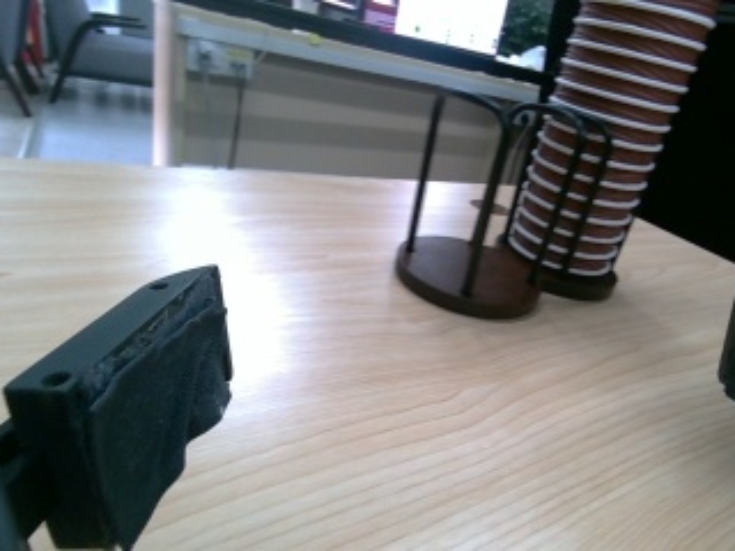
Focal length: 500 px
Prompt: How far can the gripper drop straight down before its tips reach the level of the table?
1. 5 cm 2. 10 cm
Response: 2

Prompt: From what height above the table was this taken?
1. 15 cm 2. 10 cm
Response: 1

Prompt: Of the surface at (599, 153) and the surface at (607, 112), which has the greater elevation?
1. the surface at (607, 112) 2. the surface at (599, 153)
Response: 1

